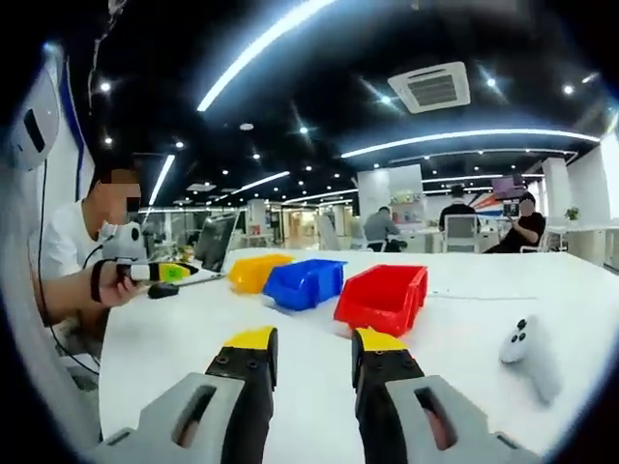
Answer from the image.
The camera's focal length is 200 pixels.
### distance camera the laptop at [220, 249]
72.7 cm

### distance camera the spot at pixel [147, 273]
21.7 cm

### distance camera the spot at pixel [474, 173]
431.7 cm

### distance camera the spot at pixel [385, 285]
39.1 cm

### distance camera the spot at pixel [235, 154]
392.5 cm

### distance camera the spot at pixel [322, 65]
173.3 cm

